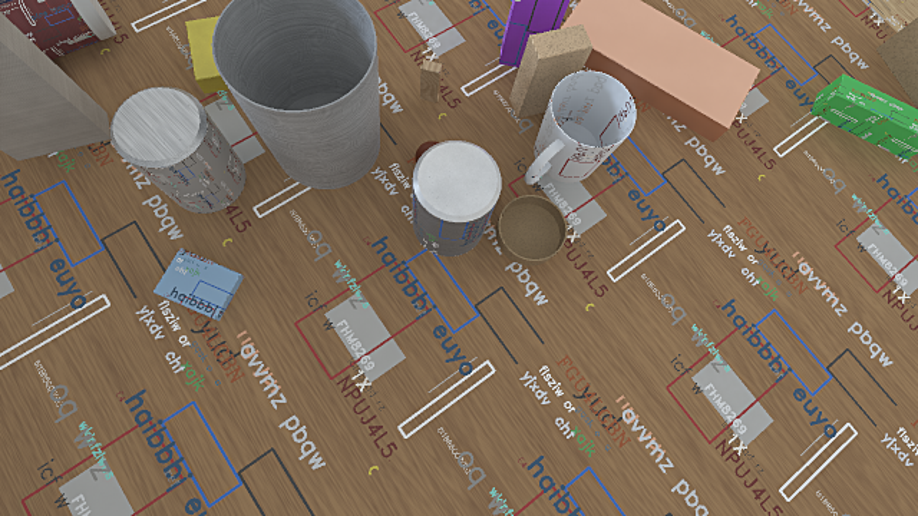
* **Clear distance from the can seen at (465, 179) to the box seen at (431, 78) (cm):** 10.3
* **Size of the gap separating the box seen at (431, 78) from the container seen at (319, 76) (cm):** 5.4
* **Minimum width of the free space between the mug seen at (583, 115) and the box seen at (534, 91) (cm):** 1.3
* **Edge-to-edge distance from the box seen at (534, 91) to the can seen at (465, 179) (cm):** 10.9
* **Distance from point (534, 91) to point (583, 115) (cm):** 6.6
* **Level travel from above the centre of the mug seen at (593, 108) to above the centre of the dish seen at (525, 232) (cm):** 10.6
